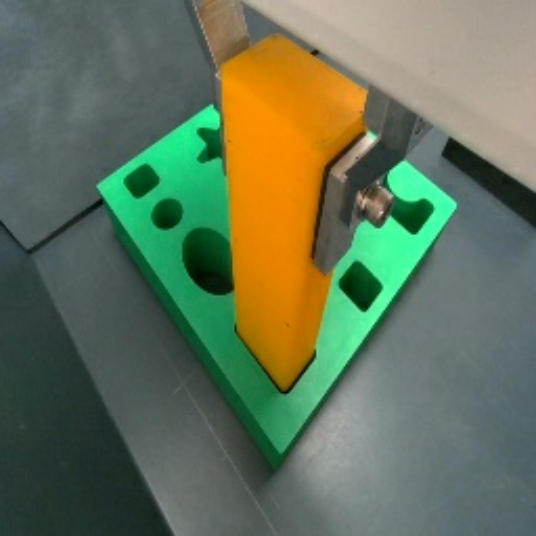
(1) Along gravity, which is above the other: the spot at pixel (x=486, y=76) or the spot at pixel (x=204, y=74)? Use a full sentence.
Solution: The one that's higher is the spot at pixel (x=486, y=76).
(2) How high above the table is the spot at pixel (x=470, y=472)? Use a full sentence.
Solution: Measured up from the table, the spot at pixel (x=470, y=472) is at 0.000 m.
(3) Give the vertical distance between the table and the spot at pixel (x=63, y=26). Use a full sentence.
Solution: Measured up from the table, the spot at pixel (x=63, y=26) is at 0.096 m.
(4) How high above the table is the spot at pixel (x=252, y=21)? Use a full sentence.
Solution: The spot at pixel (x=252, y=21) is 0.051 m above the table.
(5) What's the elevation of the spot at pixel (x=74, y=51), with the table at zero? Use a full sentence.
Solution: The spot at pixel (x=74, y=51) is 0.083 m above the table.
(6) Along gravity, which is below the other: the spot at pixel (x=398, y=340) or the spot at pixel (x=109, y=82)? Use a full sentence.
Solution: Of the spot at pixel (x=398, y=340) and the spot at pixel (x=109, y=82), the spot at pixel (x=398, y=340) is lower.
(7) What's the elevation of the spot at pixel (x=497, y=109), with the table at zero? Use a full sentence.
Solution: Relative to the table, the height of the spot at pixel (x=497, y=109) is 0.224 m.
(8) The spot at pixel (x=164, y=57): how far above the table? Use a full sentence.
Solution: The spot at pixel (x=164, y=57) is 0.057 m above the table.
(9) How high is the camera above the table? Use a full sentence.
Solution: The lens's height over the table is 0.261 m.
